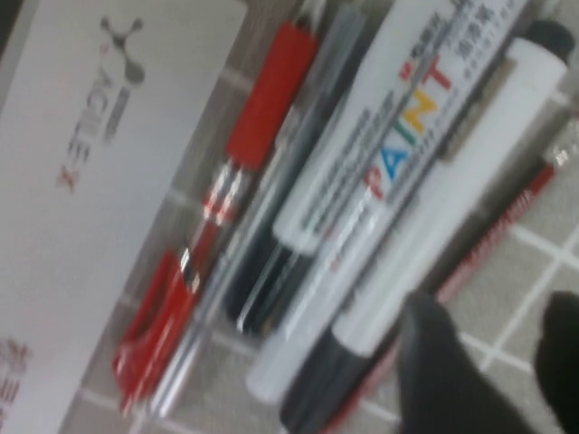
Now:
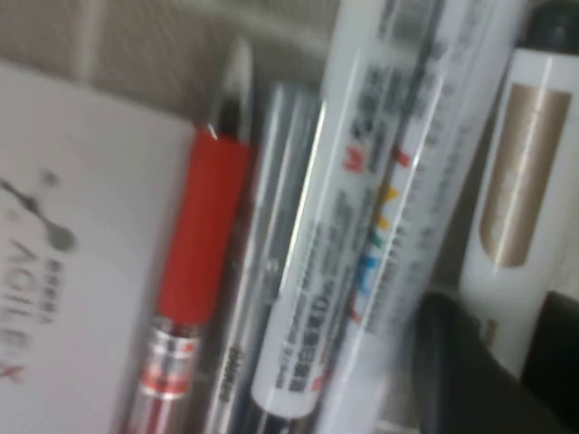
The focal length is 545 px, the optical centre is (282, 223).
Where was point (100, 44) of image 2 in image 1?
out of view
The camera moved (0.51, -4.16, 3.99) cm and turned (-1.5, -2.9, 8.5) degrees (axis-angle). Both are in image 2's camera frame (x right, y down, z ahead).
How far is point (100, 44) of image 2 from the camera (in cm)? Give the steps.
Match in image 1: out of view, so can't triangulate
Depth by eye ≈ 11.1 cm
